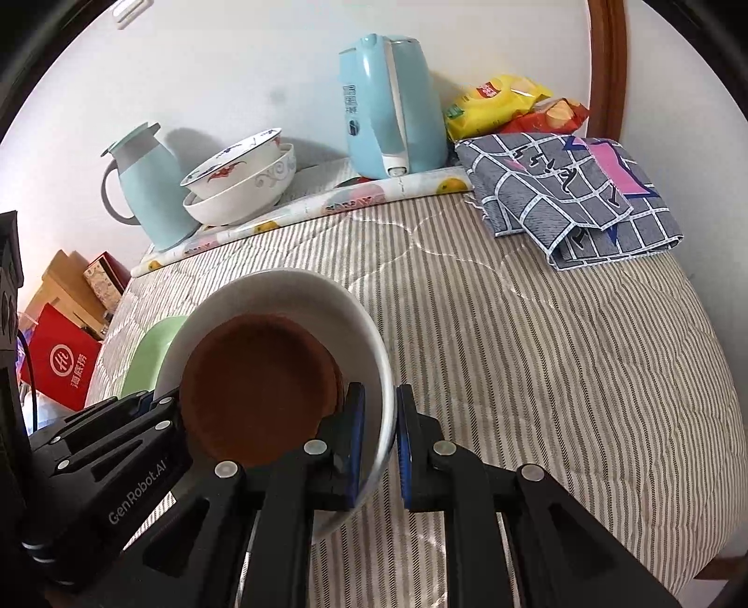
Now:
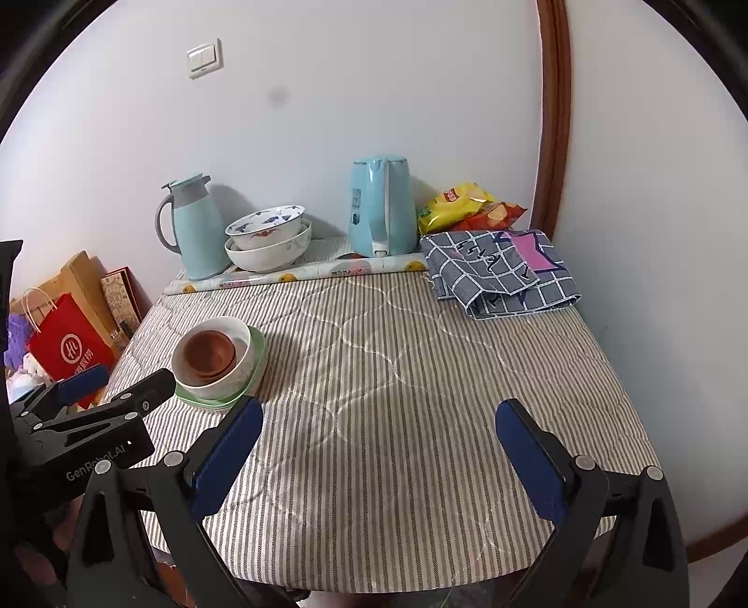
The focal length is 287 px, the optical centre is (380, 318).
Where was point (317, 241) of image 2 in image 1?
[307, 170]
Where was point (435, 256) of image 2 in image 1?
[484, 168]
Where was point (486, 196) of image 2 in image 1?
[539, 89]
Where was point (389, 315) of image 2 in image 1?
[420, 268]
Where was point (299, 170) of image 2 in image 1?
[271, 85]
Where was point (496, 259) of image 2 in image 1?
[571, 174]
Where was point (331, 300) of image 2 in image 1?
[328, 250]
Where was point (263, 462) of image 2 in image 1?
hidden
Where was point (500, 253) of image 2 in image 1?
[576, 166]
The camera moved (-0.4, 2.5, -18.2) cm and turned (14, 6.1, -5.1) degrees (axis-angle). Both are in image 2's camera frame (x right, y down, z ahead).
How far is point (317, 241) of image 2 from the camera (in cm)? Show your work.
Match in image 1: (307, 170)
Lens distortion: too large to triangulate
Depth by eye: about 68.1 cm
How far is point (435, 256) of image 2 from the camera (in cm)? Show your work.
Match in image 1: (484, 168)
Lens distortion: too large to triangulate
Depth by eye: about 48.0 cm
